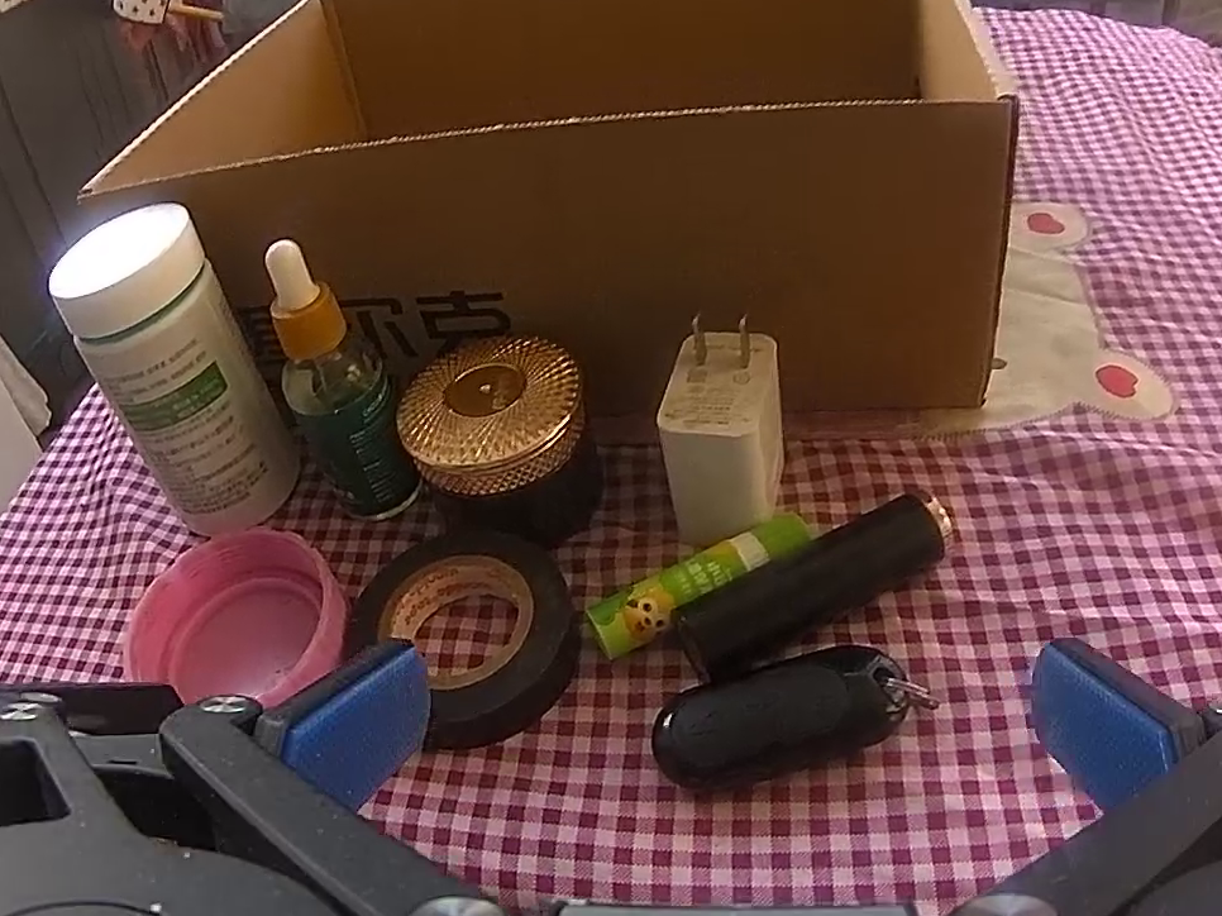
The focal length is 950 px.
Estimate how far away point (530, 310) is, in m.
0.283
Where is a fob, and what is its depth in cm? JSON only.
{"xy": [829, 705], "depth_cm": 21.6}
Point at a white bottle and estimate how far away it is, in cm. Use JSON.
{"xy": [141, 299], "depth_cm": 23.0}
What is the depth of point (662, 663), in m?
0.245
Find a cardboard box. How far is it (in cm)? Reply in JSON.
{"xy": [590, 144], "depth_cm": 24.2}
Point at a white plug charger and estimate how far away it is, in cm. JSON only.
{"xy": [724, 401], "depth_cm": 25.0}
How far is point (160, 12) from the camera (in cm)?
113.5
